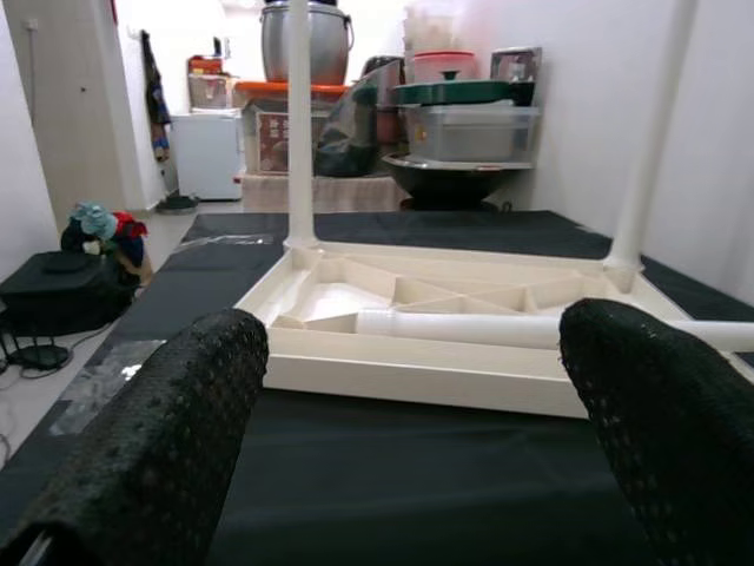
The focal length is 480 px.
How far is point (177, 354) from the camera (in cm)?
7.6
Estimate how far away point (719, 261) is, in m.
0.652
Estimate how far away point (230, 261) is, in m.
0.656
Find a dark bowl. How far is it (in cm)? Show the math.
Pixel: (415, 177)
Edge pixels: (392, 177), (495, 189)
Size in the image = sqrt((495 - 392)^2 + (189 - 177)^2) = 104 px
Actual size: about 24.2 cm
Distance from the camera = focal length * actual size / size in the image = 480 * 24.2 / 104 = 111.7 cm
